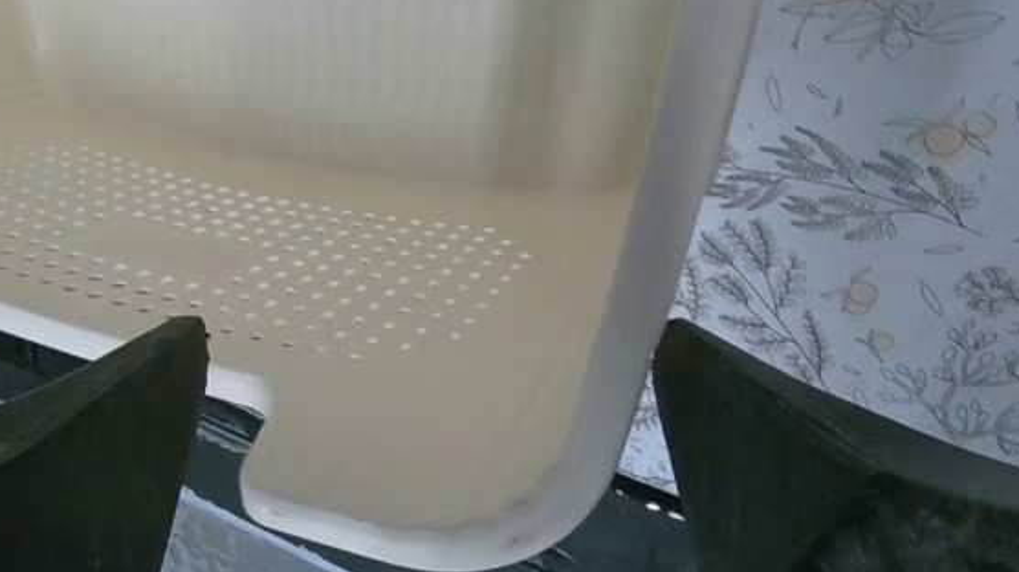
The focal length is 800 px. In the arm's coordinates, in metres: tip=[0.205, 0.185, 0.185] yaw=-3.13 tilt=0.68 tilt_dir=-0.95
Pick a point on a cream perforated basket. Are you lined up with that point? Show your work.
Cream perforated basket: at (250, 55)
Where the gripper would land if lowered vertically: (632, 138)
Error right in the picture ~ -0.176 m
Error up in the picture ~ 0.025 m
Picture right, in the arm's axes = (cos(yaw), sin(yaw)) = (cos(-3.13), sin(-3.13)) = (-1.000, -0.012)
Picture up, in the arm's axes = (-sin(yaw), cos(yaw)) = (0.012, -1.000)
Move = error right * picture right + error up * picture up = -0.176 * (-1.000, -0.012) + 0.025 * (0.012, -1.000) = (0.176, -0.023) m
Target = tip + move = (0.205, 0.185) + (0.176, -0.023) = (0.381, 0.162) m
Length of the move = sqrt(0.176**2 + (-0.023)**2) = 0.177 m
Lined up (within 0.02 m)? 0.177 >= 0.02, so no
